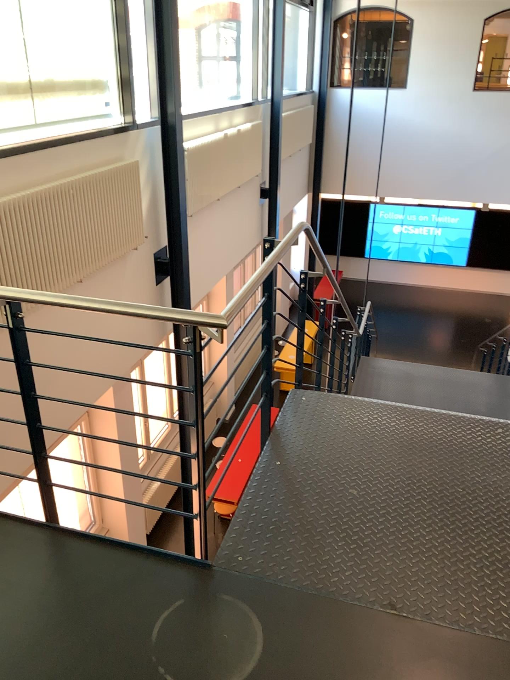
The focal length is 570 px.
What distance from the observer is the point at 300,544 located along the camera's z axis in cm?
212

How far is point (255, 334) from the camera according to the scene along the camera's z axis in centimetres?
255

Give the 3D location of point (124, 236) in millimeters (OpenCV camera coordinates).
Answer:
(-1099, -818, 4809)

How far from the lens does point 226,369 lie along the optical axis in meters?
2.12

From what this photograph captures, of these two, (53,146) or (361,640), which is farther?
(53,146)

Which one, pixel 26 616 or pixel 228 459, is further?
pixel 228 459

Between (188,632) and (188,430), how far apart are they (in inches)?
24.8

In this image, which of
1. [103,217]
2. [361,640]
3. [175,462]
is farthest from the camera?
[103,217]

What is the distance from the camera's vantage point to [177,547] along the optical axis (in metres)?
2.07

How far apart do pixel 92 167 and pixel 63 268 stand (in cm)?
89

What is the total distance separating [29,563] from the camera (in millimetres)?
2025

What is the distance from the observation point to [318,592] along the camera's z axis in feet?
6.31

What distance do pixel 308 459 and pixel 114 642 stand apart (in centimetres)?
115

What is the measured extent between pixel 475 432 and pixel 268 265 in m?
1.41

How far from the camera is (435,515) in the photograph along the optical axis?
2262mm

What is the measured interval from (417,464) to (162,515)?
1174 mm

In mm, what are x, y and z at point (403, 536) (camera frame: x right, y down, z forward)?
(572, 779, 2158)

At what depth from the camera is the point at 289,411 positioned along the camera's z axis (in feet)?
9.63

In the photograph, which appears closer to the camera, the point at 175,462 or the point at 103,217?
the point at 175,462

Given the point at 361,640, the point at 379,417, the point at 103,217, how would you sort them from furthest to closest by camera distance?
the point at 103,217 → the point at 379,417 → the point at 361,640

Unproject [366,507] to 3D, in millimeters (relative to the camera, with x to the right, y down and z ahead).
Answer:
(458, 711, 2297)

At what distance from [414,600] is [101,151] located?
155 inches

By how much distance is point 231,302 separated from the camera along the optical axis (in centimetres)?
183
